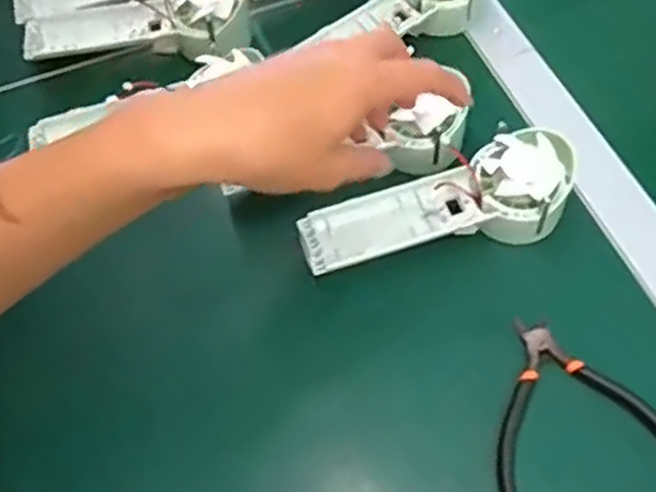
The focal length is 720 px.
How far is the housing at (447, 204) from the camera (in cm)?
45.9
